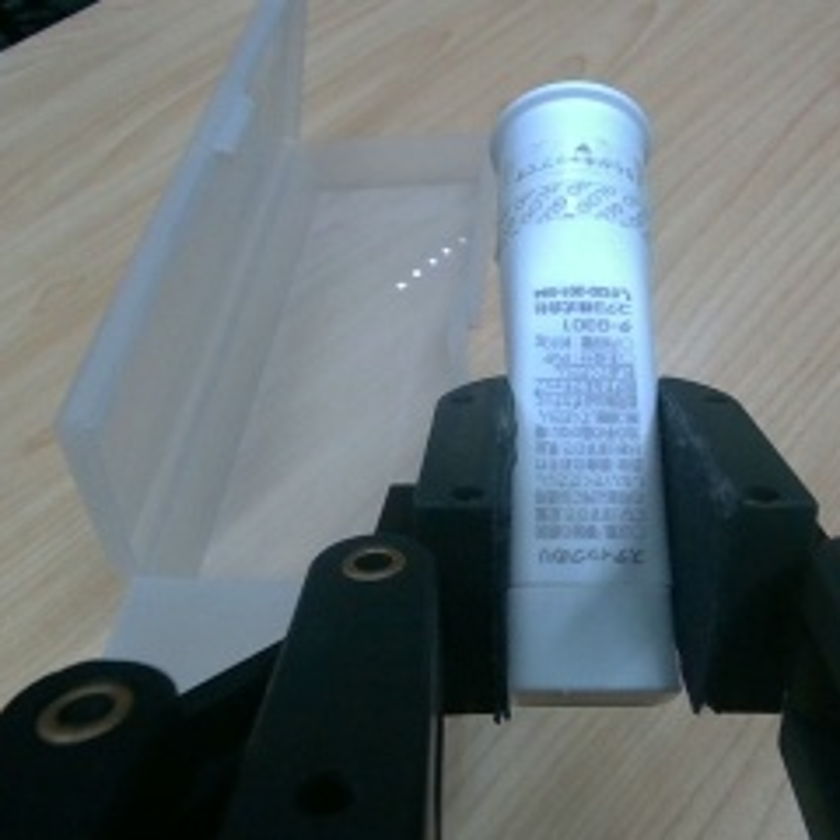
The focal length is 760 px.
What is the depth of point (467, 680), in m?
0.082
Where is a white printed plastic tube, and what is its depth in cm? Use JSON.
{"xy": [575, 351], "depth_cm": 10.1}
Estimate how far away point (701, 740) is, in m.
0.167
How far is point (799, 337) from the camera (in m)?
0.226
